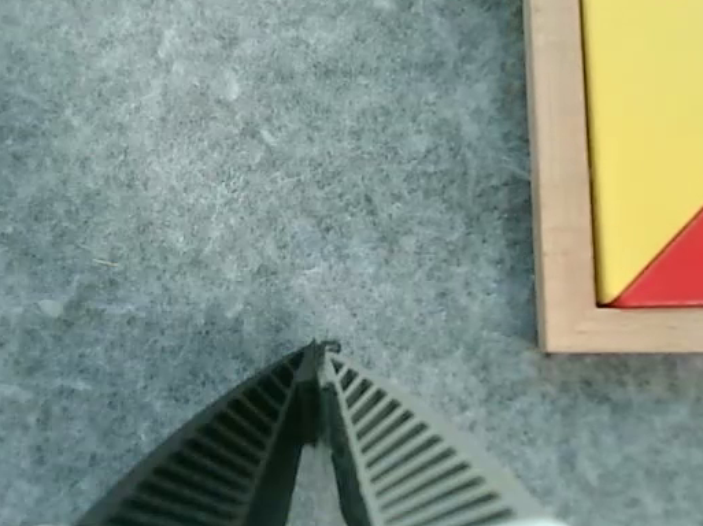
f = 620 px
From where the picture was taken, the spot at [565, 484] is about 13.0 centimetres away.
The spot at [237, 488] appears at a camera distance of 9.1 centimetres.
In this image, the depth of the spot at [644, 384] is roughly 13.0 centimetres.
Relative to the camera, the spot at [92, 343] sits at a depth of 14.5 centimetres.
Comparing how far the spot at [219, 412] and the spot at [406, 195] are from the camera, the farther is the spot at [406, 195].
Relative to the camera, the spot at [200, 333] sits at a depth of 14.2 centimetres.
